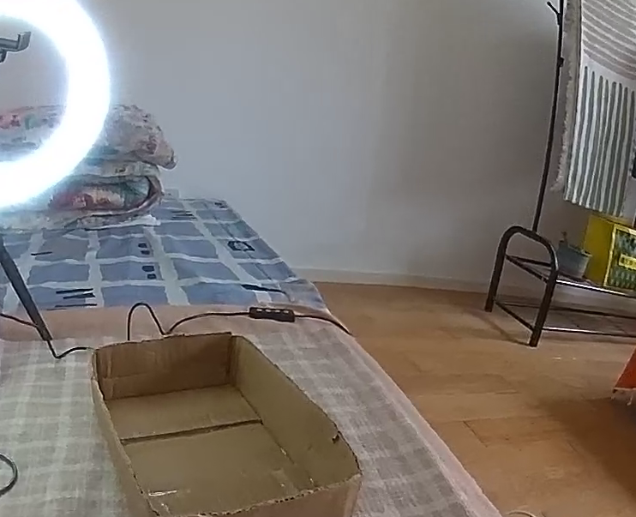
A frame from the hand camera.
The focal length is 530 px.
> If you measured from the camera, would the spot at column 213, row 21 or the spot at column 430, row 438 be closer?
The spot at column 430, row 438
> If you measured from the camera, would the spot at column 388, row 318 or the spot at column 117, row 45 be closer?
The spot at column 117, row 45
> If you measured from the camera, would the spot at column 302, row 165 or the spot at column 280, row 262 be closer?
The spot at column 280, row 262
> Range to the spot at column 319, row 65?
~1.84 m
